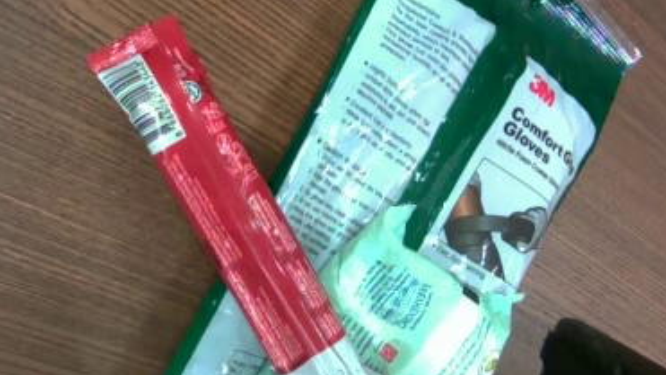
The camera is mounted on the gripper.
Q: Of the spot at (x=557, y=0) and the spot at (x=38, y=79), which is a longer way from the camera?
A: spot at (x=557, y=0)
Q: quick q: the spot at (x=131, y=248) farther from cam than the spot at (x=641, y=90)?
A: no
Q: Of the spot at (x=149, y=178) and the spot at (x=620, y=228), which lies nearer to the camera?
A: spot at (x=149, y=178)
Q: Checking: how far is the spot at (x=139, y=144) from my camera right now in centimeters? Just the number.
A: 19.1
Q: The spot at (x=38, y=79) and the spot at (x=641, y=90): distance in centimeters? Just the number.
A: 28.3
